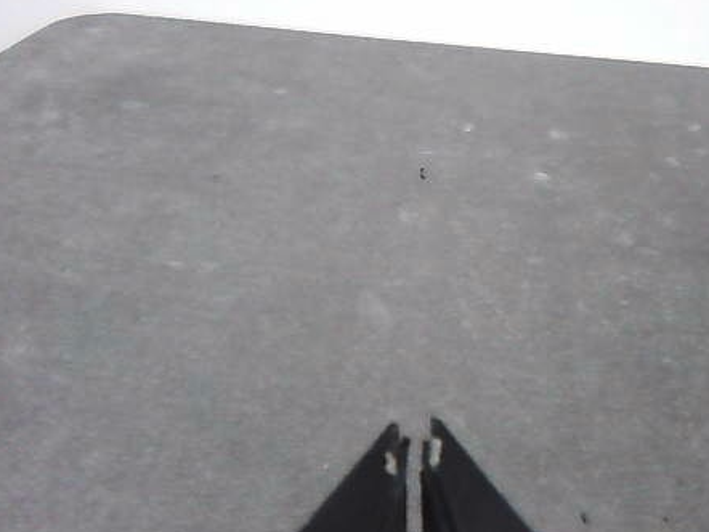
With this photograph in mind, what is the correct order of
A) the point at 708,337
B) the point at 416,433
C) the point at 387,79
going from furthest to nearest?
the point at 387,79 → the point at 708,337 → the point at 416,433

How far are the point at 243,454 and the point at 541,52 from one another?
542 mm

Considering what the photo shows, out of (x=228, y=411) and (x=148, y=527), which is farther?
(x=228, y=411)

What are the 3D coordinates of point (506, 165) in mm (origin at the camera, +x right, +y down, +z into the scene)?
(100, -67, 477)

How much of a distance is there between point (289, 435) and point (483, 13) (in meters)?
0.515

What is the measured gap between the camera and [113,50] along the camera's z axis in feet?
2.061

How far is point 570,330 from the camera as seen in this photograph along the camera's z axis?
33.1 cm

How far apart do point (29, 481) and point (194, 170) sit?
23.5 cm

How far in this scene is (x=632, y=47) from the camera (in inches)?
26.26

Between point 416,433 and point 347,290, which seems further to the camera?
point 347,290

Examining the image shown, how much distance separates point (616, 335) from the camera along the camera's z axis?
328 millimetres

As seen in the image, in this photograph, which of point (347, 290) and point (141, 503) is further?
point (347, 290)

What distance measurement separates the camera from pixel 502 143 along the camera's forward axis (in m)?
0.507

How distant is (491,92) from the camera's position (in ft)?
1.949

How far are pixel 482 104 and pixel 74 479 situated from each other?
0.418m

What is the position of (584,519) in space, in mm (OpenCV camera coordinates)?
(79, 87, 244)

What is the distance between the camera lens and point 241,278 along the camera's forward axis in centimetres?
35.8

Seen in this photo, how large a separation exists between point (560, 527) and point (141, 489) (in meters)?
0.141

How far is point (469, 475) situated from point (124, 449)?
0.194m

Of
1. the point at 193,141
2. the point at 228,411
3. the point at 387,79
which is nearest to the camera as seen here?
the point at 228,411

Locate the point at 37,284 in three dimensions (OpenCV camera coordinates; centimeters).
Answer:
(-14.4, 0.9, 34.8)

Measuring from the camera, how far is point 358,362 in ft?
1.012

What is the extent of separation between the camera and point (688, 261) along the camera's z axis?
384 mm
